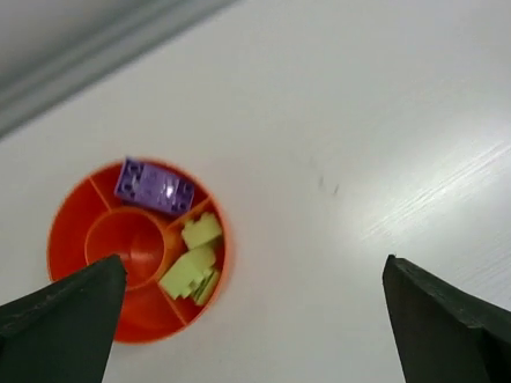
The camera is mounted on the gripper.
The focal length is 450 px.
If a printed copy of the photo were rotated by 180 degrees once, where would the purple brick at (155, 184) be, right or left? right
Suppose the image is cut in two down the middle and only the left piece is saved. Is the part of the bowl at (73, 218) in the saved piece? yes
